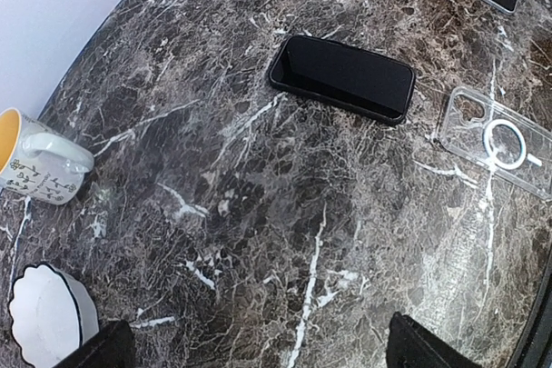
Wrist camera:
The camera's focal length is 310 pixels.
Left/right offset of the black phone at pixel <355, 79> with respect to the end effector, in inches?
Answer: 4.0 inches to the right
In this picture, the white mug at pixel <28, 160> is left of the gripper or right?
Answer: left
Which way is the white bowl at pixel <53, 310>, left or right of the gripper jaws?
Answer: left
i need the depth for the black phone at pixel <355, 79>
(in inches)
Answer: 11.8 inches
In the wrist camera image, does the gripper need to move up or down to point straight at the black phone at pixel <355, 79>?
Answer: up
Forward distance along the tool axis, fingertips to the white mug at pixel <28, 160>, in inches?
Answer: 7.3 inches
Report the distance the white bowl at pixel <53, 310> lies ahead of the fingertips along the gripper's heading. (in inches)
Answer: 5.8 inches
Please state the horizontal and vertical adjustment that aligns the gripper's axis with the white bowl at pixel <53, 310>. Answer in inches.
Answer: 9.9 inches to the left, then 7.4 inches down
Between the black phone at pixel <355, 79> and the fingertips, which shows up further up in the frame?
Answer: the black phone at pixel <355, 79>
